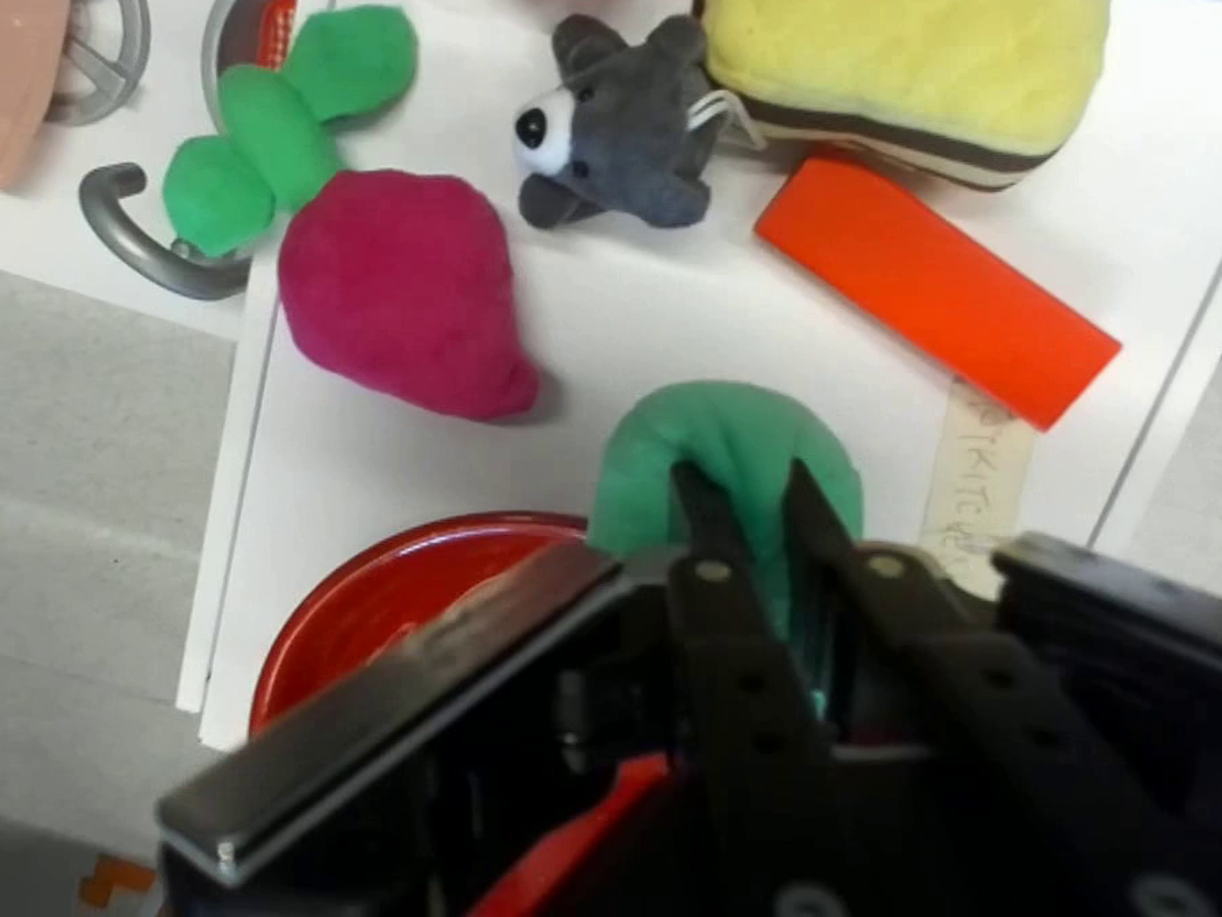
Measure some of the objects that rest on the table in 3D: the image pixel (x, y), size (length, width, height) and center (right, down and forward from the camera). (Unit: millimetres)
- gray plush mouse: [617, 134]; [49, 43, 53]; [4, -79, 237] mm

